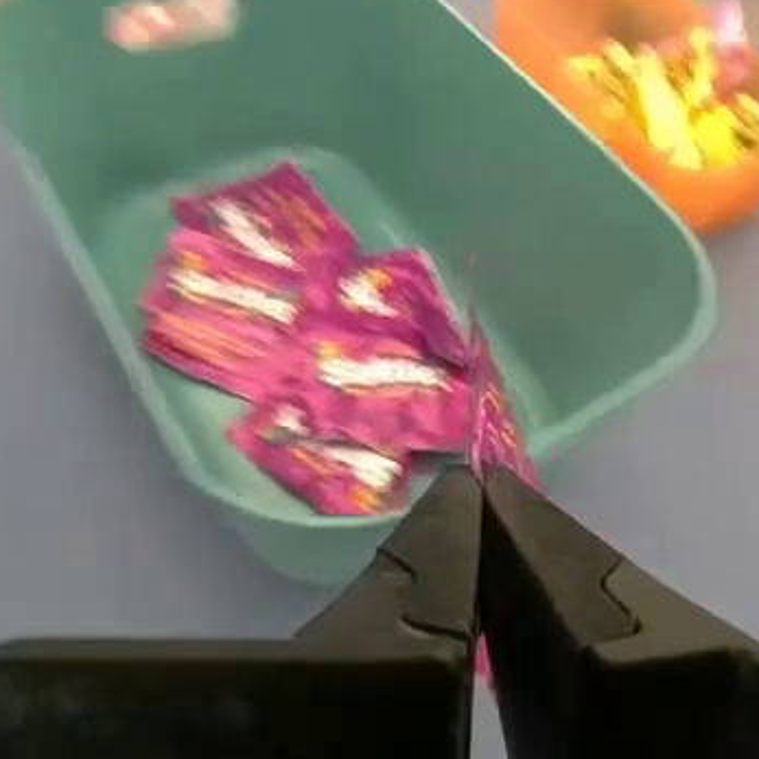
[request] Suppose the pink packet at (383, 394) and the magenta packet at (267, 211) swapped spots. In the image, which side of the magenta packet at (267, 211) would the pink packet at (383, 394) then be on: left or right?
A) left
B) right
[reply] A
[request] If a vertical line swept across the image from right to left, which would it hit last: the magenta packet at (267, 211) or the pink packet at (383, 394)?
A) the pink packet
B) the magenta packet
[reply] B
[request] Trimming the picture strip by strip from its top, does the magenta packet at (267, 211) survive longer than the pink packet at (383, 394)?
A) yes
B) no
[reply] B
